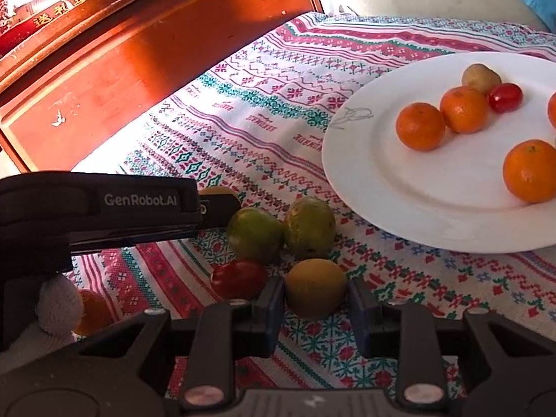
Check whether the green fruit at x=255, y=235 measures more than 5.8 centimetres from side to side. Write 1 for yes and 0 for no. 0
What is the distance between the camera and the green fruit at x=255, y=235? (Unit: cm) 18.7 centimetres
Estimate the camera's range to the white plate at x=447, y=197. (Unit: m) 0.185 metres
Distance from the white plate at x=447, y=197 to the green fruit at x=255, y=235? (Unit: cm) 10.1 centimetres
